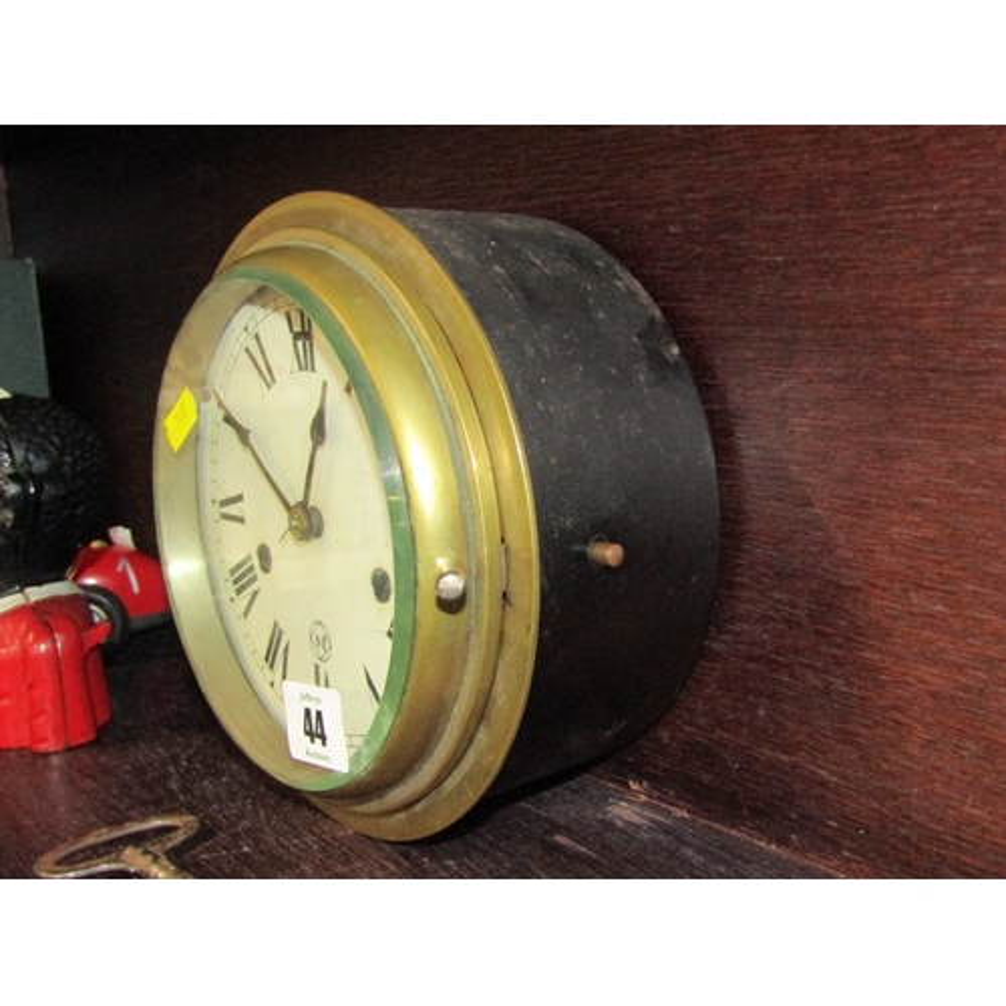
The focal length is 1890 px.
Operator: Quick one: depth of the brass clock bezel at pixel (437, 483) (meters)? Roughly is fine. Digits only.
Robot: 0.53
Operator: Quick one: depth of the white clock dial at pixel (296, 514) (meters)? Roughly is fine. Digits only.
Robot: 0.60
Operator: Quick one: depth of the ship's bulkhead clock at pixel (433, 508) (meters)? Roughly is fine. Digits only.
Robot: 0.53
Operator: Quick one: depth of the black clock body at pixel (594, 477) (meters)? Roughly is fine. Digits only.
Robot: 0.56
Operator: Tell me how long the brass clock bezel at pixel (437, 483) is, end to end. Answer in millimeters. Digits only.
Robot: 189
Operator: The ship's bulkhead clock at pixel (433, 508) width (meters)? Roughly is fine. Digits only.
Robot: 0.18
